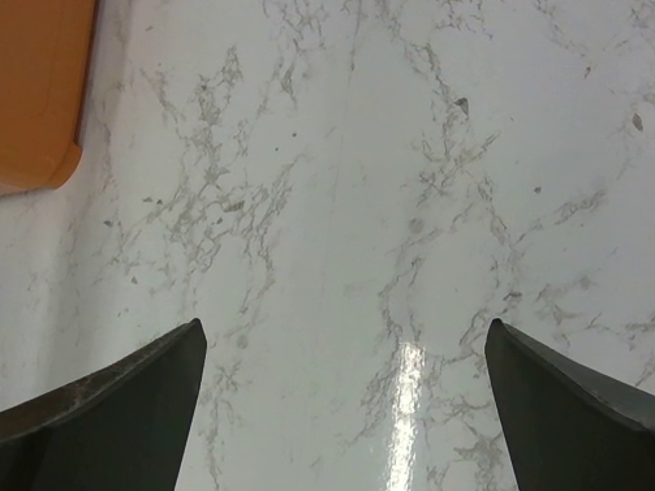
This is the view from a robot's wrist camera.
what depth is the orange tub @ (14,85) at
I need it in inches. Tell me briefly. Roughly 22.6 inches from the viewpoint.
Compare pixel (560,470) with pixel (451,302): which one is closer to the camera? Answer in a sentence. Pixel (560,470) is closer.
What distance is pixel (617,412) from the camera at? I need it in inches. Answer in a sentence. It's about 3.1 inches away.
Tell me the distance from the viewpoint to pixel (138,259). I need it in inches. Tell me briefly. 22.3 inches, roughly.
